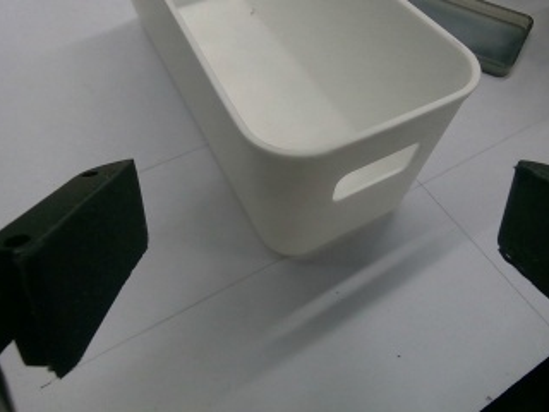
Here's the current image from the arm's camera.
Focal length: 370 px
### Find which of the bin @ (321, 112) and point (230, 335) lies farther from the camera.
The bin @ (321, 112), I'd say.

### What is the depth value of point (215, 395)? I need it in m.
It's 0.166 m away.

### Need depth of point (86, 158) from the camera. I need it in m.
Looks like 0.240 m.

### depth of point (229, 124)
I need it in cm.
13.7 cm.

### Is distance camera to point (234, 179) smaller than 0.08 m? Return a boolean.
False

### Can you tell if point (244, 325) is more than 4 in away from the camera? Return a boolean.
True

